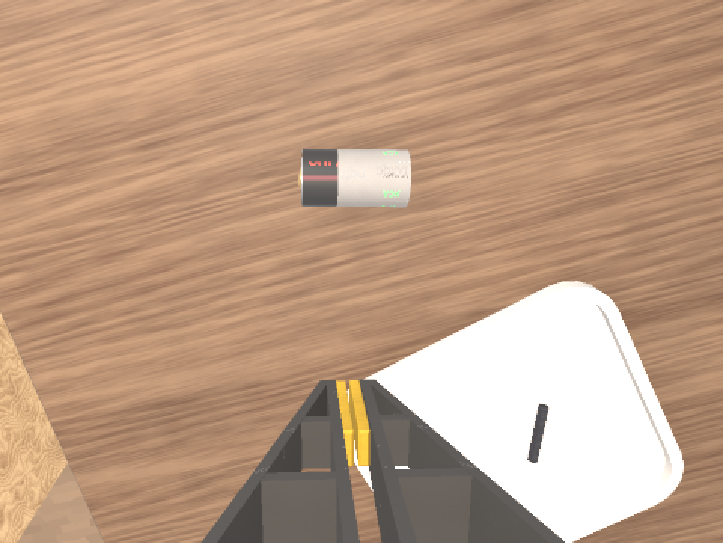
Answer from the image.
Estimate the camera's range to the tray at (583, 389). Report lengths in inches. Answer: 16.5 in
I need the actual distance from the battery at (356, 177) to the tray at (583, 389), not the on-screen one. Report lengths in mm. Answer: 218 mm
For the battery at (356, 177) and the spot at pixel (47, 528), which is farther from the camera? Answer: the spot at pixel (47, 528)
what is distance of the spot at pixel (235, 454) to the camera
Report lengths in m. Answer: 0.417 m
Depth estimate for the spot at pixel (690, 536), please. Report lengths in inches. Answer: 18.4 in
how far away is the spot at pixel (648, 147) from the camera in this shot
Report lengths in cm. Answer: 37.6 cm
